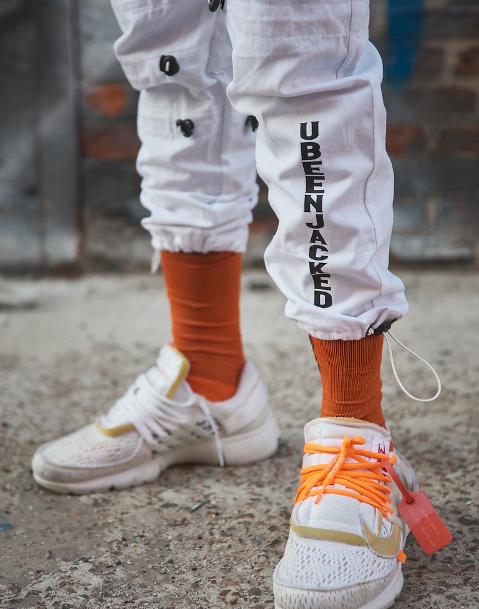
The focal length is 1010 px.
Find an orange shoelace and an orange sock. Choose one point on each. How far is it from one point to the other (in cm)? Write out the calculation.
Orange shoelace: pixel (347, 475), depth ≈ 95.6 cm
Orange sock: pixel (206, 318), depth ≈ 116.6 cm
Gap in the image plane ≈ 20.2 cm
Depth gap = 116.6 - 95.6 = 21.0 cm
Distance = √(gap in the image plane² + depth gap²) = √(20.2² + 21.0²) = 29.1 cm
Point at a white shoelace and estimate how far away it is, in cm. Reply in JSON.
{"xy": [159, 412], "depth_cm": 112.9}
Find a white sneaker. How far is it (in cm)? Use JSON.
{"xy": [161, 431], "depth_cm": 113.6}
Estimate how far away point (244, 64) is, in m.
0.900
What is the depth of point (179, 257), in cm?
114.9
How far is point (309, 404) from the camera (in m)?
1.343
